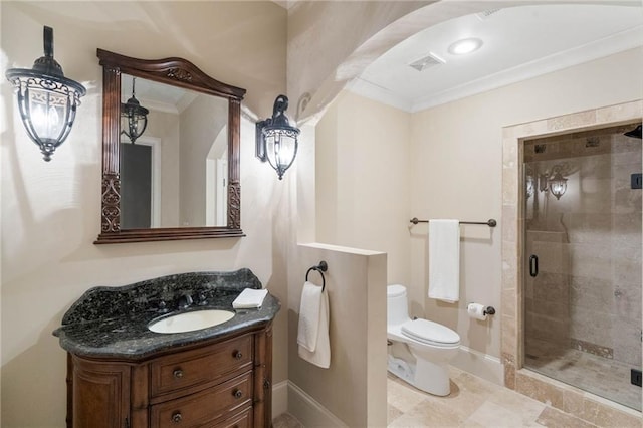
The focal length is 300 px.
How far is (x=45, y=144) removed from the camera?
1.20m

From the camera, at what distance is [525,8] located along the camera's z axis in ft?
5.58

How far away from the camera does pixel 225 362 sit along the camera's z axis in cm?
136

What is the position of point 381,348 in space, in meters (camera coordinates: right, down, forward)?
(0.33, 0.73, 1.64)

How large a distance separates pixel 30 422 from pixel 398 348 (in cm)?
236

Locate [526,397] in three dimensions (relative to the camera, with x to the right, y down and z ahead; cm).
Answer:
(159, 142, 233)

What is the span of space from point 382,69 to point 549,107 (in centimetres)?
128

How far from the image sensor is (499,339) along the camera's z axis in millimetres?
2508

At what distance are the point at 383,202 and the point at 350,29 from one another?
1.66 meters

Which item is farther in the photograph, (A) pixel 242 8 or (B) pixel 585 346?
(B) pixel 585 346

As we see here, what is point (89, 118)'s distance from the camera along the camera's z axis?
1.41 m

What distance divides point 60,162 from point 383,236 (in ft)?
7.96

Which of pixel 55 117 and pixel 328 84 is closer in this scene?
pixel 55 117

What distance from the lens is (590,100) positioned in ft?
6.77

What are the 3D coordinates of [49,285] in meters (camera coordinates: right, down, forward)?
(-1.20, 0.32, 1.33)

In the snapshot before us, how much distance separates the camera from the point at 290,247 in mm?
2088

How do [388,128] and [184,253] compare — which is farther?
[388,128]

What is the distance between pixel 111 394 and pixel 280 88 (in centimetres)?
189

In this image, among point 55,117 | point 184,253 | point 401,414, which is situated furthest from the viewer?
point 401,414

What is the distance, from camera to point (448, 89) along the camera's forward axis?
9.19 ft

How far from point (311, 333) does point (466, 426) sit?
4.17 feet

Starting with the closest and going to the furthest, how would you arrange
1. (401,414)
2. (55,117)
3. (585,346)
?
1. (55,117)
2. (401,414)
3. (585,346)

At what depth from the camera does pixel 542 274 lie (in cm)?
280
